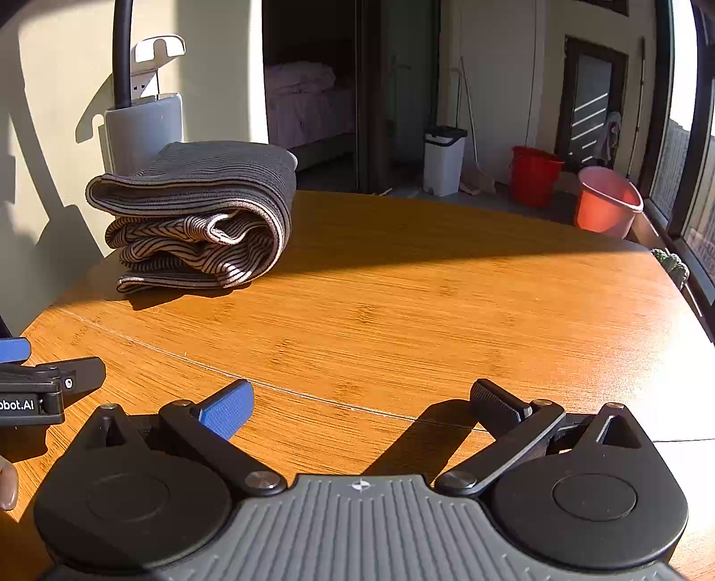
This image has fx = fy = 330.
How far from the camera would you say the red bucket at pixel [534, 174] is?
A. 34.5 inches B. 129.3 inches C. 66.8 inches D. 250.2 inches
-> C. 66.8 inches
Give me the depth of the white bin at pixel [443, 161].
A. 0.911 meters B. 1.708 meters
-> B. 1.708 meters
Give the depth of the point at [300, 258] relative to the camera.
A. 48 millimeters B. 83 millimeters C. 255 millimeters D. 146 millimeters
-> C. 255 millimeters
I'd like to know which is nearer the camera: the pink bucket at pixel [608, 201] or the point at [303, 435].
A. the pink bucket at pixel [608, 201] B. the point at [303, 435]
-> B. the point at [303, 435]
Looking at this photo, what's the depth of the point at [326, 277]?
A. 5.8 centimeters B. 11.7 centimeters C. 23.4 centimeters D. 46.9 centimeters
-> C. 23.4 centimeters
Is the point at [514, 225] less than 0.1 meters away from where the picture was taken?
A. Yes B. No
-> B. No
